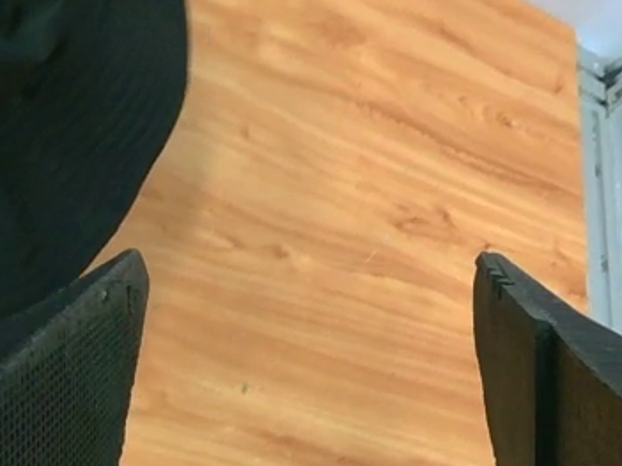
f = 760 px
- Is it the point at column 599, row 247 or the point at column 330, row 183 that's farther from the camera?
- the point at column 599, row 247
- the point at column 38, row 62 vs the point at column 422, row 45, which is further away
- the point at column 422, row 45
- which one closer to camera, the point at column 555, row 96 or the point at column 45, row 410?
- the point at column 45, row 410
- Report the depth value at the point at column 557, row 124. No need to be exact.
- approximately 65 cm
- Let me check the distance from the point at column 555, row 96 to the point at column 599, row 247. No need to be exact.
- approximately 14 cm
